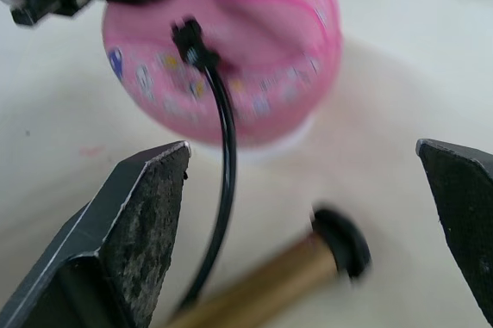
Question: How broad is the small black fitting seen at (346, 244) (m)?
Answer: 0.020 metres

Question: distance from camera to the small black fitting seen at (346, 244) (m)?
Answer: 0.190 metres

Question: how long is the thing, the small black fitting seen at (346, 244)
Answer in m.
Answer: 0.041 metres

